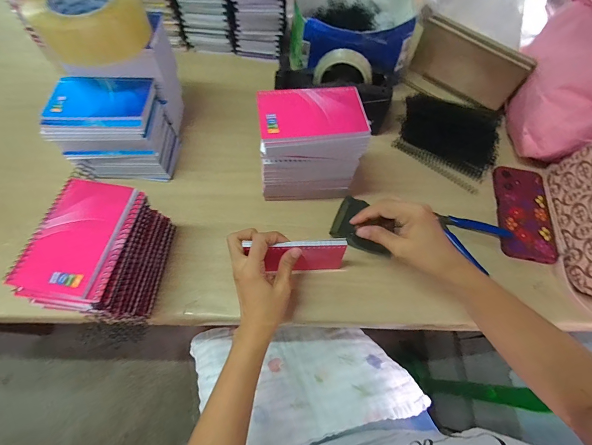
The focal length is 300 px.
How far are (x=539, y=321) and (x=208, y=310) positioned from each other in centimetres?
39.9

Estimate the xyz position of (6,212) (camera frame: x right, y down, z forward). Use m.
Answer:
(-0.459, -0.017, 0.491)

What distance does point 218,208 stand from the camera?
490mm

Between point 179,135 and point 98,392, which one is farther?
point 98,392

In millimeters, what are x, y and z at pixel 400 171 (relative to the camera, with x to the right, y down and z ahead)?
(185, -91, 533)

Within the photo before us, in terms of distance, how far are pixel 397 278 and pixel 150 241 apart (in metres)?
0.344

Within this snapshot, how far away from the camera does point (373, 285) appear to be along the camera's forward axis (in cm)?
44.3

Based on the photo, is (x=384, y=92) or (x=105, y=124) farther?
(x=384, y=92)

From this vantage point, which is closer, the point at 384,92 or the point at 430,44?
the point at 384,92

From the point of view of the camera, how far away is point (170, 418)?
3.726 feet

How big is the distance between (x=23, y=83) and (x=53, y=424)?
127.7cm

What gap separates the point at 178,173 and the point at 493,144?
1.839 ft

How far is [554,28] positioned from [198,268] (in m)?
0.656

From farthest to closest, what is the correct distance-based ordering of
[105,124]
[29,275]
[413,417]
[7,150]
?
1. [7,150]
2. [413,417]
3. [105,124]
4. [29,275]

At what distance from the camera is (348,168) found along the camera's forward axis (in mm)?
421

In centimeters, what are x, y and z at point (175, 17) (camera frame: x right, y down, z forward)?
(-24.1, -41.0, 60.4)

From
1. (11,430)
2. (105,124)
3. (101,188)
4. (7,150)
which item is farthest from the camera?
(11,430)

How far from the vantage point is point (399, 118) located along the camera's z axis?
0.577m

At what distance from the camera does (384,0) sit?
2.056ft

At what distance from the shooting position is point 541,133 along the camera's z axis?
1.605 ft

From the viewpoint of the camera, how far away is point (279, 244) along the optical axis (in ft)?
1.234

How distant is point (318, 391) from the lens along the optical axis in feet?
1.760

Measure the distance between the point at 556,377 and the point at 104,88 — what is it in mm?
660
